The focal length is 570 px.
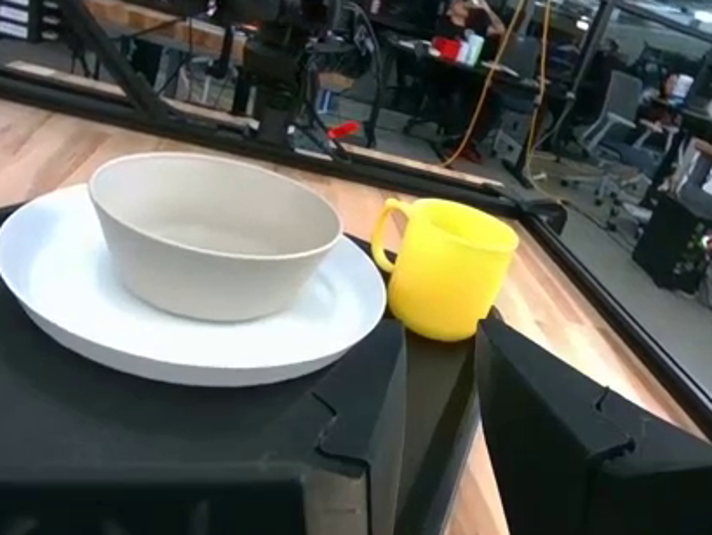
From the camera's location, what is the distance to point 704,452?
0.195ft

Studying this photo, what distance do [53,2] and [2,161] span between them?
0.821ft

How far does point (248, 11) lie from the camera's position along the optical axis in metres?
0.505

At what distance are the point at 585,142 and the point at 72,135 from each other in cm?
452.4

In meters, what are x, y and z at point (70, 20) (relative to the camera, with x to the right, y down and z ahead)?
(-0.330, -0.288, 0.672)

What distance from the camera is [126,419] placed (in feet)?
0.974

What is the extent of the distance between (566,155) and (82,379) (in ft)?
15.645

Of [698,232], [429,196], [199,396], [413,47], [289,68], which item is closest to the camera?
[199,396]

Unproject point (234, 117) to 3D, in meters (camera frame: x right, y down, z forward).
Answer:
(-0.166, -0.207, 0.788)

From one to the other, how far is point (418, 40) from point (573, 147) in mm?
1592

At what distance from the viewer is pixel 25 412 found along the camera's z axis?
0.936ft

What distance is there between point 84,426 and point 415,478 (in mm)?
170

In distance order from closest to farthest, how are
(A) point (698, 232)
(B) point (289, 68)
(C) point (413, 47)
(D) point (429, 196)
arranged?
1. (B) point (289, 68)
2. (D) point (429, 196)
3. (A) point (698, 232)
4. (C) point (413, 47)

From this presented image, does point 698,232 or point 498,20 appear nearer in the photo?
point 698,232

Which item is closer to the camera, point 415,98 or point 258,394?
point 258,394

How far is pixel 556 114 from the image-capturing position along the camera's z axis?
4392mm

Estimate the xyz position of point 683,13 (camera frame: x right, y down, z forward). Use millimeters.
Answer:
(2661, -2065, 4316)

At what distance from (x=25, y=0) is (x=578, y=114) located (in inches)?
160.87

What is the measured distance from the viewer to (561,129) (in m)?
4.468

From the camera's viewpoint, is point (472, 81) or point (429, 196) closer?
point (429, 196)

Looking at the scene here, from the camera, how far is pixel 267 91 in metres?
0.691

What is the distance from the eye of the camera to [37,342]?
33.1 cm

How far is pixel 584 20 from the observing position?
421.1 centimetres
